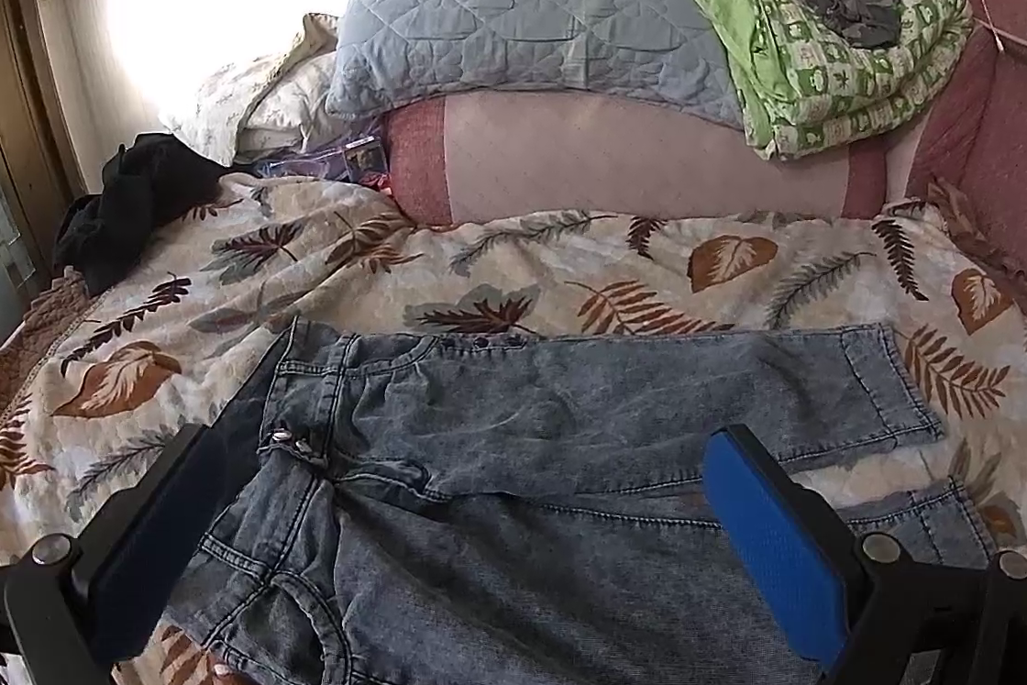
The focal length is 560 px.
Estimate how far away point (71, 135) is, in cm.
109.0
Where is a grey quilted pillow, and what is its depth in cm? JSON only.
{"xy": [518, 4], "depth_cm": 71.9}
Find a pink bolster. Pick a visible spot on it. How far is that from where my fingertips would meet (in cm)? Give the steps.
Where the fingertips would meet: pixel (460, 413), depth ≈ 13.1 cm
Pink bolster: pixel (630, 160), depth ≈ 76.2 cm
Ahead = object depth - fingertip depth = 76.2 - 13.1 = 63.1 cm
Right of the fingertips ≈ 23.9 cm
Down from the fingertips ≈ -18.7 cm
Distance = √(ahead² + right² + down²) = √(63.1² + 23.9² + (-18.7)²) = 70.0 cm
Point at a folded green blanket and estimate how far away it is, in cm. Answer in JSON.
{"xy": [839, 50], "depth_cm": 58.0}
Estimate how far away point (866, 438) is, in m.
0.39
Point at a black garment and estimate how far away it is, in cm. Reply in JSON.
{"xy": [135, 206], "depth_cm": 75.8}
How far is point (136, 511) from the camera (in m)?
0.08
